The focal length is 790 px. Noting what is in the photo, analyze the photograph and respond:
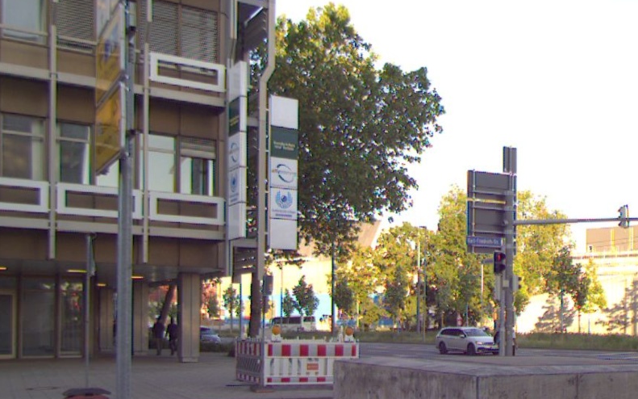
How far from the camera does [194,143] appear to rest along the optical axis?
26998 millimetres

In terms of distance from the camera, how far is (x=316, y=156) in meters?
36.6

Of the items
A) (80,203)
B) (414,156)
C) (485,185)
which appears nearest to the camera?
(80,203)

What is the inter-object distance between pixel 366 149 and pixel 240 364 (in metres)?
17.4

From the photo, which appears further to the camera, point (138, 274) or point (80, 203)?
point (138, 274)

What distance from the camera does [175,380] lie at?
19143 millimetres

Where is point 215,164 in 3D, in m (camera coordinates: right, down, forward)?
(-3.24, -1.04, 27.04)

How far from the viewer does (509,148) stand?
2833 centimetres

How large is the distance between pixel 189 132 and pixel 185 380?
10023mm

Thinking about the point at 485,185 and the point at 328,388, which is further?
the point at 485,185

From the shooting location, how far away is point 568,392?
7.69 meters

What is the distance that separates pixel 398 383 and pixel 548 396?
181cm

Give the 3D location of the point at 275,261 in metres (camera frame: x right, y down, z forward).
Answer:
(-2.72, 3.86, 52.44)

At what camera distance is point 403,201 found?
116ft

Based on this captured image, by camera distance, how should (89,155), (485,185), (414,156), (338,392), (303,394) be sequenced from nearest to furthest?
1. (89,155)
2. (338,392)
3. (303,394)
4. (485,185)
5. (414,156)

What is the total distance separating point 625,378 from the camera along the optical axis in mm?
8016

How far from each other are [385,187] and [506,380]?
27.0 m

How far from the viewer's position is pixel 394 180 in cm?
3489

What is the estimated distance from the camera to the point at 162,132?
1070 inches

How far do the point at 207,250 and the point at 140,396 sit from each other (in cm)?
1174

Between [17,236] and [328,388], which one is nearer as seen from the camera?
[328,388]

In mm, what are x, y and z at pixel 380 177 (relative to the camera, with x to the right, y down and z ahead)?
(2718, -921, 34962)

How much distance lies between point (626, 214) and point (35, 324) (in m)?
28.7
